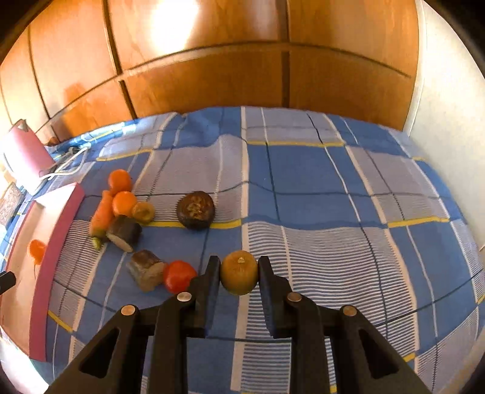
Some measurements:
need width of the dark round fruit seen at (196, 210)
Close to 4.0 centimetres.
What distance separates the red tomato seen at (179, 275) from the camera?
The depth is 13.6 centimetres.
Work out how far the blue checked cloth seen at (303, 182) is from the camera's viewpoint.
Close to 22.2 centimetres.
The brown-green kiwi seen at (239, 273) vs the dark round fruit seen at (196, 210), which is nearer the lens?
Should be the brown-green kiwi.
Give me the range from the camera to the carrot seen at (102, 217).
About 18.5 centimetres.
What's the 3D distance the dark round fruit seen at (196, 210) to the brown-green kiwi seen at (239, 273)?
Roughly 9.2 centimetres in a straight line.
